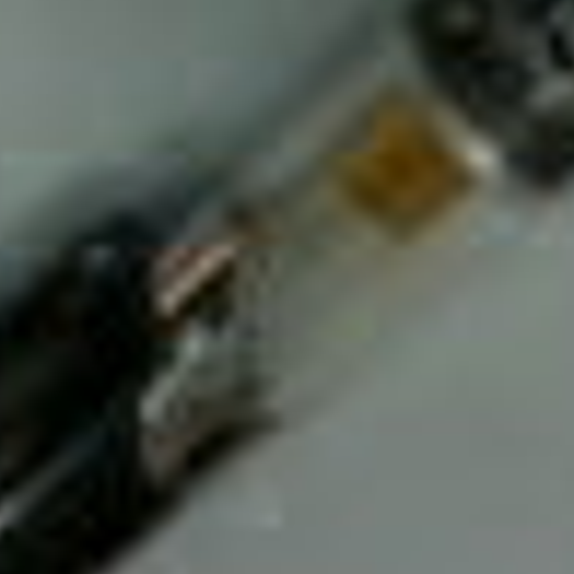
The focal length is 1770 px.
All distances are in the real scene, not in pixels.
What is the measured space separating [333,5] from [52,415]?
27 mm

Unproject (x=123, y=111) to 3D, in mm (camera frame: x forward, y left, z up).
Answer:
(97, 9, 9)

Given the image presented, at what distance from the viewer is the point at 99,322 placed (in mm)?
96

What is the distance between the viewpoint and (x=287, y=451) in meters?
0.105

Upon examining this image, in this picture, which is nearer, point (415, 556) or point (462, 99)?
point (462, 99)

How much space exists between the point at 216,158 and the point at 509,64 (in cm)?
2.0

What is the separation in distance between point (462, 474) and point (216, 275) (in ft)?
0.071

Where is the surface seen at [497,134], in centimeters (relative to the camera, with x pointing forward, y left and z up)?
(8.5, -1.0, 0.7)

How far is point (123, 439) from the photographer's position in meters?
0.096

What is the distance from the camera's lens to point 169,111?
0.097 m

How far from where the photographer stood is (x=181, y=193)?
0.099 meters

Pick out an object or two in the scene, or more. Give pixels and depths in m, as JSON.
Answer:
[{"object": "pen", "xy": [216, 322], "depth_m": 0.094}]

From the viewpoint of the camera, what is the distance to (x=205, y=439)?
0.095 m

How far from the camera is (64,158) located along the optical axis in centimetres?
9.8

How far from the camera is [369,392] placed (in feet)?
0.337

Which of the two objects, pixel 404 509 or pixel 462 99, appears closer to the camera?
pixel 462 99

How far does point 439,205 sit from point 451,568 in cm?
2.8
